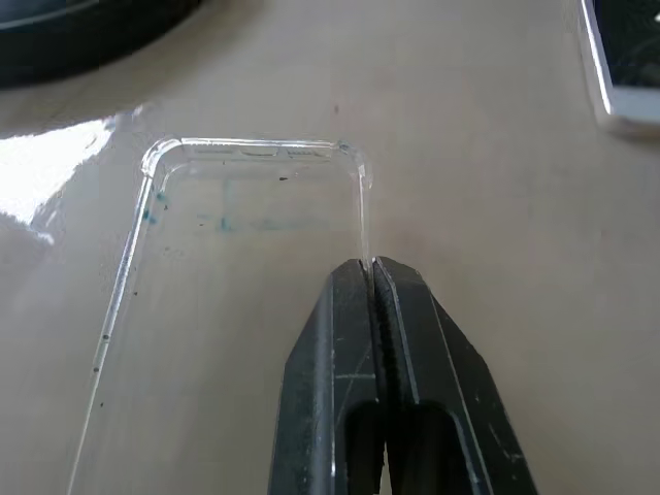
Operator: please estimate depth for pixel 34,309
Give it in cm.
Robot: Maybe 10.3 centimeters.
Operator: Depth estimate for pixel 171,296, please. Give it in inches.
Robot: 4.2 inches from the camera.
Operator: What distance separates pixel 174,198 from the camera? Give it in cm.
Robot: 12.1 centimeters, roughly.
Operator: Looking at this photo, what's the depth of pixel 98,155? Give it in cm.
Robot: The depth is 12.6 centimeters.
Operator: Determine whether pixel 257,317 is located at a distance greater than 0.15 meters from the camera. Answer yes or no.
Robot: No
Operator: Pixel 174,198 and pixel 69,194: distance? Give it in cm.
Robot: Approximately 3.1 centimeters.
